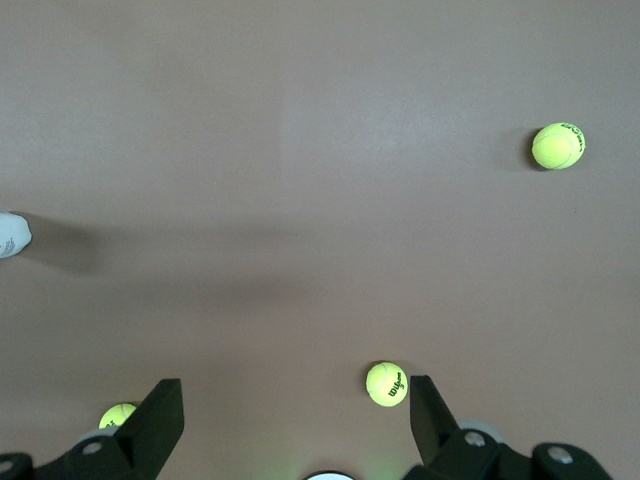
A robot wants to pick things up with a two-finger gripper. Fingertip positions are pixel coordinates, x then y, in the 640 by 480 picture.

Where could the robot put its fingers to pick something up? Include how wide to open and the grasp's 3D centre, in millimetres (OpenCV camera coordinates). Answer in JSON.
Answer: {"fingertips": [[361, 387], [410, 375]], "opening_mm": 84, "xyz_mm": [106, 233, 643]}

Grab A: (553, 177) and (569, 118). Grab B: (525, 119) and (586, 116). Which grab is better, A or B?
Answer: A

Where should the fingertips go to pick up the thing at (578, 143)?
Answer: [[554, 175], [555, 117]]

